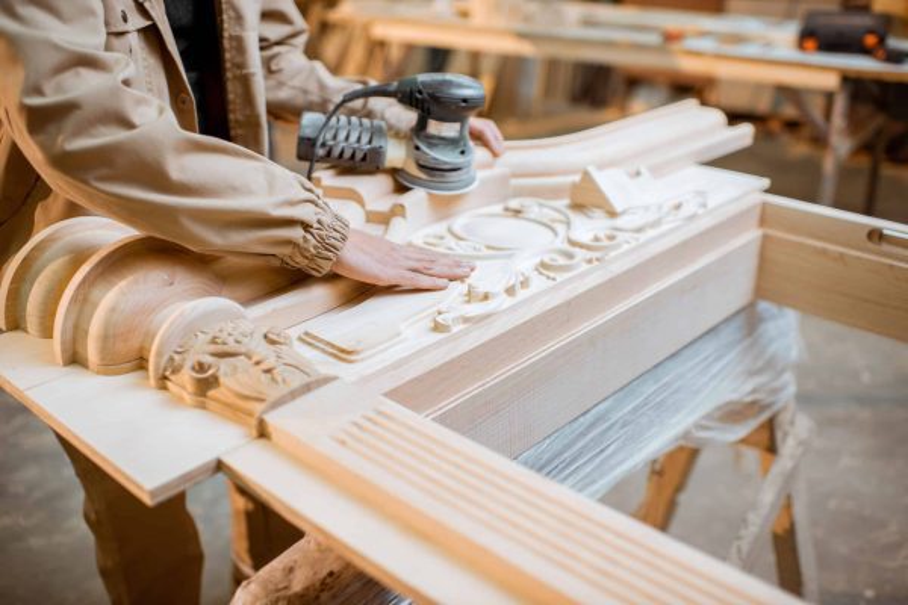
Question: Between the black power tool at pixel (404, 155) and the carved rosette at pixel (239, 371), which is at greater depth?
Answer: black power tool

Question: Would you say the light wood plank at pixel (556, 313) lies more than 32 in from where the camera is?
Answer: Yes.

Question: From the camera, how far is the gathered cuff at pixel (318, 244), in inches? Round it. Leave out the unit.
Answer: 66

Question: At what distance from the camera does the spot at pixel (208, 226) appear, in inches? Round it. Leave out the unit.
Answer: 63

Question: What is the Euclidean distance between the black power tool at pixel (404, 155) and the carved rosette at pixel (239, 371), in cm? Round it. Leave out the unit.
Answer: 61

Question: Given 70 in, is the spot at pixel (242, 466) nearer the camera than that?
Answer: Yes.

